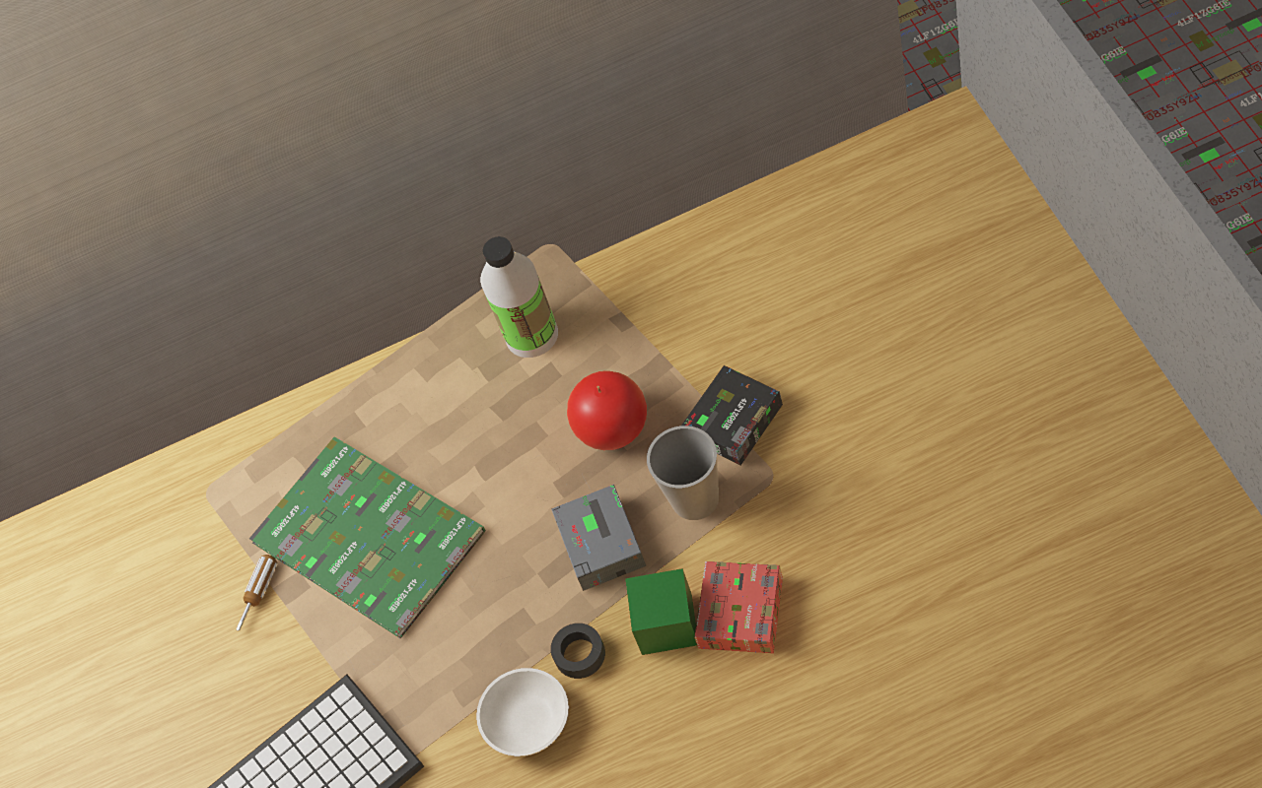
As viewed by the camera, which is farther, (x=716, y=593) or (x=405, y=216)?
(x=405, y=216)

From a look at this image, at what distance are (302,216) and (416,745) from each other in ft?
2.268

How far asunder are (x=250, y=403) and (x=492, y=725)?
0.784m

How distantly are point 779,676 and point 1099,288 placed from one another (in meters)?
0.542

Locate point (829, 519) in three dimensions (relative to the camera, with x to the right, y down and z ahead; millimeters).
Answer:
(200, 127, 2126)

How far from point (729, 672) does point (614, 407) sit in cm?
29.6

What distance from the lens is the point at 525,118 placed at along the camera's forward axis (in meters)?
2.476

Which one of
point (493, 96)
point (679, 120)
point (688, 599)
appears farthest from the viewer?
point (679, 120)

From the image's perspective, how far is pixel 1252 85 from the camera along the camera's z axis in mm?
3039

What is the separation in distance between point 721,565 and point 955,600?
23.2 cm

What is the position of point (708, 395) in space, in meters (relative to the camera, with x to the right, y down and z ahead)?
(0.080, 0.002, 2.191)

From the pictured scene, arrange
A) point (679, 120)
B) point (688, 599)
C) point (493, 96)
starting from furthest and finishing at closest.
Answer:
1. point (679, 120)
2. point (493, 96)
3. point (688, 599)

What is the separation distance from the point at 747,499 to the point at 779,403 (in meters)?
0.112

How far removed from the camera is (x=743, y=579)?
81.73 inches

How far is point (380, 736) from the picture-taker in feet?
6.795

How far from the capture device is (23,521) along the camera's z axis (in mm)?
2297

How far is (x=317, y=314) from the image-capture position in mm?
2607

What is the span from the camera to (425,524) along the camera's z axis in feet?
7.191

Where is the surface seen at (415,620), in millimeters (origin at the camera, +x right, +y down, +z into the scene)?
(-219, 230, 2149)

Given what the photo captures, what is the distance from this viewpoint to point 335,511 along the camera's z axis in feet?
7.280

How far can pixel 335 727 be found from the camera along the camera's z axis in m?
2.085

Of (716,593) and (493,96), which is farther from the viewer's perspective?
(493,96)

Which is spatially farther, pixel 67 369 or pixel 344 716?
pixel 67 369
